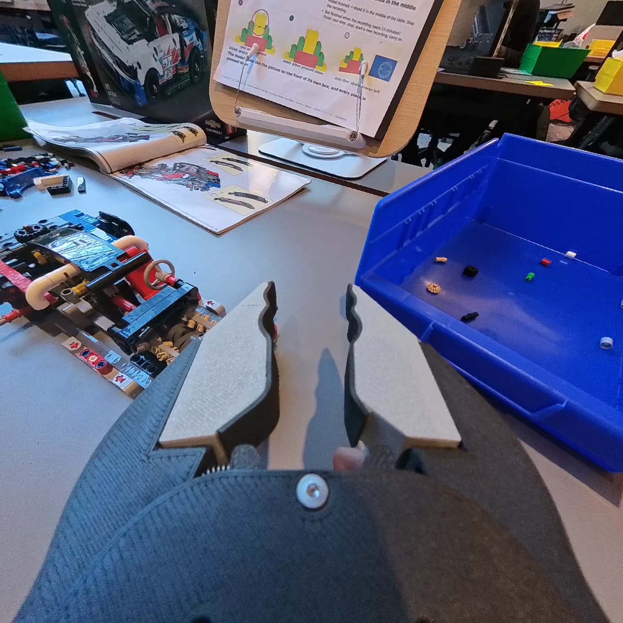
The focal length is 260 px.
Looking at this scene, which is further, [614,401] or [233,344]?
[614,401]

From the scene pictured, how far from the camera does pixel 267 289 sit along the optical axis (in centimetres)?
12.6

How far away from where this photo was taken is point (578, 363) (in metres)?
0.216

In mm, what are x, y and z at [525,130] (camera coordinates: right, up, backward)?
(1189, 1007, -1455)

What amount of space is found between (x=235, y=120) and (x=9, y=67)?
2.073ft

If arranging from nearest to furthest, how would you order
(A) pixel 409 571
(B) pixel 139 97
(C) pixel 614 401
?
(A) pixel 409 571, (C) pixel 614 401, (B) pixel 139 97

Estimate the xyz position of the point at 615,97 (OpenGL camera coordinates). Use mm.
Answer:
(1266, 891, -1088)

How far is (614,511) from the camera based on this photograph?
150mm

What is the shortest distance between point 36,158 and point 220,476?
2.010 feet

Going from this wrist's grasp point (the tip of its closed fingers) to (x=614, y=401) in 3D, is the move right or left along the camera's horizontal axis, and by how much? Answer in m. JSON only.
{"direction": "right", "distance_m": 0.226}

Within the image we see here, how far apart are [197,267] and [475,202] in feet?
1.174

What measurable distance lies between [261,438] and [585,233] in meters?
0.421

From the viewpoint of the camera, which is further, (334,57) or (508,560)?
(334,57)

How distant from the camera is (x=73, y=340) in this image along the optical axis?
18.6cm

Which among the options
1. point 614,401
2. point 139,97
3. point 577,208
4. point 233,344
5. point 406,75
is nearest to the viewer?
point 233,344

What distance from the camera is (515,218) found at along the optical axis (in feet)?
1.114

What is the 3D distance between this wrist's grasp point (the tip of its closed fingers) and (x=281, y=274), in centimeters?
12.7

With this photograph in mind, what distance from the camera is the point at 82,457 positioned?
153mm

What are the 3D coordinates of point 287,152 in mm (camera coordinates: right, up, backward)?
(-47, 309, -509)

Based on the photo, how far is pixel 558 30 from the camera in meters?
2.668

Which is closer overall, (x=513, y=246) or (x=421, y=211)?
(x=421, y=211)

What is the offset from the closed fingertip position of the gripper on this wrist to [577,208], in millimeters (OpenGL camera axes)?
(303, 104, -145)

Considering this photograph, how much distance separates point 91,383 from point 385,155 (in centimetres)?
42.3

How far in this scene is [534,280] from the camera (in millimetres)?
286

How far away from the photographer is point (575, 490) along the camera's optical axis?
15.6cm

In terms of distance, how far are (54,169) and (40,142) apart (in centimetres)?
15.0

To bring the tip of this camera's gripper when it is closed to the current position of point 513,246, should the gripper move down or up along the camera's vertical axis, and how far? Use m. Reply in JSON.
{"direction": "up", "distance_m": 0.068}
